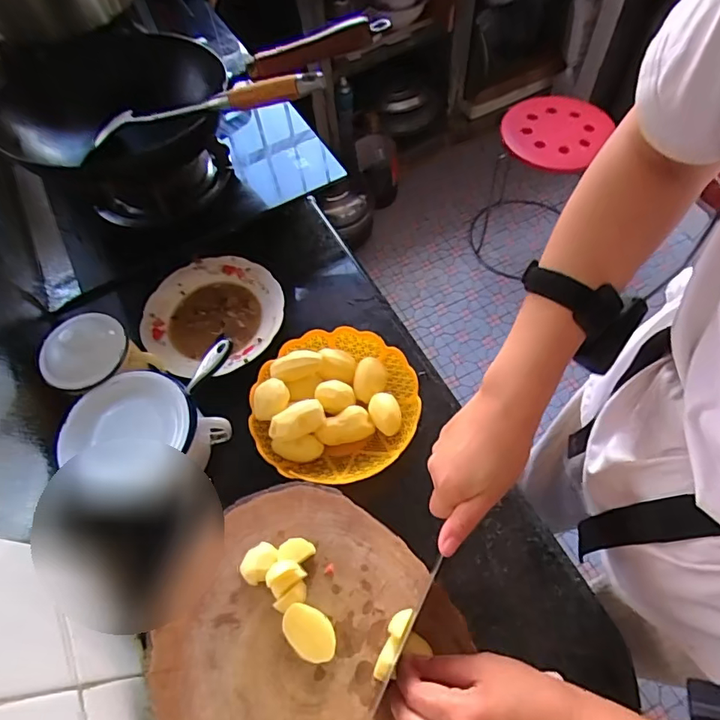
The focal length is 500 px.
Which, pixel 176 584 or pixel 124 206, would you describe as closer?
pixel 176 584

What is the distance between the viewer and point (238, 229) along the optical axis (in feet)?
2.39

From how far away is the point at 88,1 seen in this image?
81.1 cm

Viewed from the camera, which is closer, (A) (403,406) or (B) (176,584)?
(B) (176,584)

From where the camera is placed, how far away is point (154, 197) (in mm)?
686

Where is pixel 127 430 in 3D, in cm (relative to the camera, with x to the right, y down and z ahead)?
(-27.3, 8.2, 58.0)

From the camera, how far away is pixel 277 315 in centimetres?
69.7

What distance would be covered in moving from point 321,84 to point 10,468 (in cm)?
50.0

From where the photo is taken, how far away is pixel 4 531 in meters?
0.42

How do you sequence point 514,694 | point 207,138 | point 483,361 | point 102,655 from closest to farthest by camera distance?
point 514,694
point 102,655
point 207,138
point 483,361

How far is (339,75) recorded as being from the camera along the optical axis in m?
1.49

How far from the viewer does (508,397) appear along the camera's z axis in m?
0.40

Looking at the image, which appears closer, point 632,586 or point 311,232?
point 632,586

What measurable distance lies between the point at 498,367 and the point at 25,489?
1.492 ft

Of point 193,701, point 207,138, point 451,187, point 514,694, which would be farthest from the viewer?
point 451,187

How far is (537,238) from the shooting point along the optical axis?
1.75 metres

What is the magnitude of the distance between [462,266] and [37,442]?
4.601 ft

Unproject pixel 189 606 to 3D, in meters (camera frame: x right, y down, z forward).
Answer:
(-0.170, 0.246, 0.495)

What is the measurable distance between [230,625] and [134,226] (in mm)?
533

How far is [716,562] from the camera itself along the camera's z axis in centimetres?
35.4

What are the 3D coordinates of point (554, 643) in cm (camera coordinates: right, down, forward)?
(20.0, 29.1, 50.8)

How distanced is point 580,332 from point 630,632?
1.366 feet

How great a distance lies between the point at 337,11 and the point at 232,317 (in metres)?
1.27
